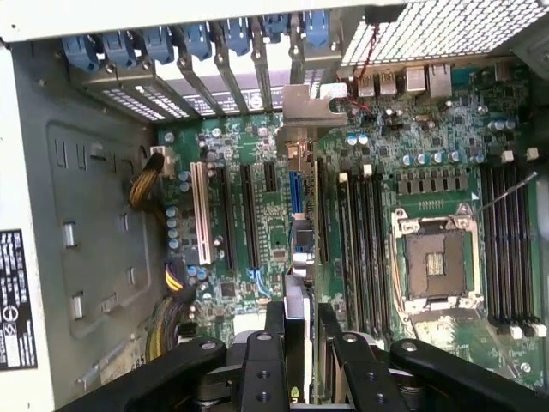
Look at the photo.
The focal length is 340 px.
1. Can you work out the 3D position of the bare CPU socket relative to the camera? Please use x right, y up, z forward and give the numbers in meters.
(0.144, -0.042, 0.291)
